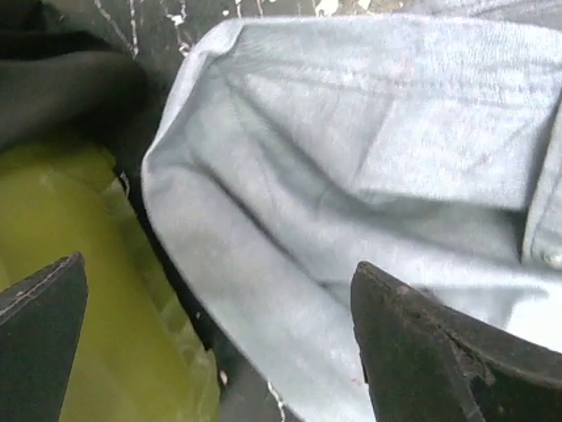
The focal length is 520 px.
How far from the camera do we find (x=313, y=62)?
190 millimetres

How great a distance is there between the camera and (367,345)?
13.3cm

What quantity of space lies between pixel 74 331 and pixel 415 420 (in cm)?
8.7

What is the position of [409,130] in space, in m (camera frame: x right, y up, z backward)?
(0.045, 0.029, -0.188)

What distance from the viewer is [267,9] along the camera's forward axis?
0.279 m

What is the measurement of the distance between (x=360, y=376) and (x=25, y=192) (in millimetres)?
155

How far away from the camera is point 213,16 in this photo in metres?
0.283

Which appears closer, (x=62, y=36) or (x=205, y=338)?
(x=62, y=36)

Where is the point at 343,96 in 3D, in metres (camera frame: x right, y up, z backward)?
(0.022, 0.042, -0.192)

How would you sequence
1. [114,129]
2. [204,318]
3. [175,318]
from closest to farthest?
[175,318], [114,129], [204,318]

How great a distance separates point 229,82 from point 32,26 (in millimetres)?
131

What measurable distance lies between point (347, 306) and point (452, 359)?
0.477 feet

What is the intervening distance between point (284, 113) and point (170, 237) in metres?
0.068

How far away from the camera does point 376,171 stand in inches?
7.83

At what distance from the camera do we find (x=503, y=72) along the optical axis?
16.8 cm

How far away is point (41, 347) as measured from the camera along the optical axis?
4.25 inches

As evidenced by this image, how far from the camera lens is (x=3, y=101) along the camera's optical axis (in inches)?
6.35

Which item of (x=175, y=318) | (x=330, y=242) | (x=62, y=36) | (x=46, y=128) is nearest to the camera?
(x=46, y=128)

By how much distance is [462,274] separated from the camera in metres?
0.200

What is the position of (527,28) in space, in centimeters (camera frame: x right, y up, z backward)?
(7.3, 5.4, -16.0)

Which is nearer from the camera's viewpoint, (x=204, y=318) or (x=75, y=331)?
(x=75, y=331)

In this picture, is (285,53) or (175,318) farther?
(175,318)
